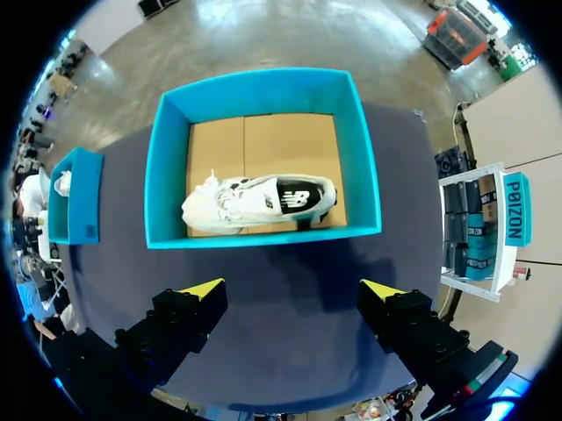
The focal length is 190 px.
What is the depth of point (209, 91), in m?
0.28
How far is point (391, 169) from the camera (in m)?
0.40
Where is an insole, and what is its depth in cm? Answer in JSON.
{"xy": [299, 196], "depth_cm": 33.4}
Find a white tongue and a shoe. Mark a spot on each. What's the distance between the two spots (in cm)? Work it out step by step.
White tongue: pixel (258, 199), depth ≈ 27.2 cm
Shoe: pixel (225, 206), depth ≈ 28.5 cm
Difference in the image plane ≈ 5.9 cm
Depth difference = 28.5 - 27.2 = 1.3 cm
Total distance = sqrt(difference in the image plane^2 + depth difference^2) = sqrt(5.9^2 + 1.3^2) = 6.0 cm
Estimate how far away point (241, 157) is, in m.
0.38
